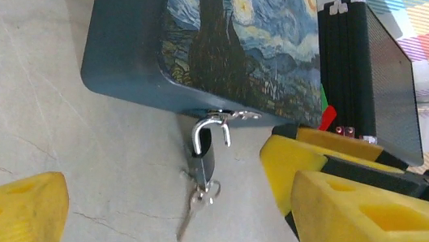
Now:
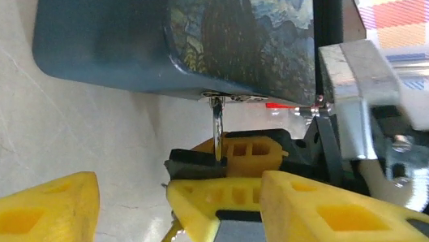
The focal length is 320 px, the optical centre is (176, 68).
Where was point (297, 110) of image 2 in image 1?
hidden
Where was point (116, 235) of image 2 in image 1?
[136, 238]
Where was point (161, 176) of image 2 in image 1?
[179, 192]
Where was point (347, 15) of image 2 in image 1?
[377, 47]
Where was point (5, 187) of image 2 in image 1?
hidden
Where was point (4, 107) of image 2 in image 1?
[51, 125]
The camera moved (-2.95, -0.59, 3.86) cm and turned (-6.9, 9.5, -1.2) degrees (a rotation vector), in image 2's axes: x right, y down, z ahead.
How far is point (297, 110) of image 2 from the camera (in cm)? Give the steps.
Same point in image 1: hidden, so can't triangulate
Depth ≈ 41.7 cm
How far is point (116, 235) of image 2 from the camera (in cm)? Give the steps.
Same point in image 1: (136, 238)
Lens distortion: small
Corrected for the turn = (136, 238) rotated by (6.9, -9.5, 1.2) degrees = (81, 195)
Shift in y = 195 - 235 = -40 px
Pixels from centre = 195 - 68 = 127 px
Depth = (focal length * move down - pixels from centre * move ahead) / shift = (320 * (-0.59) - 127 * 3.86) / (-40) = (-188.8 - 490.22) / (-40) = -679.02 / (-40) = 17.0 cm
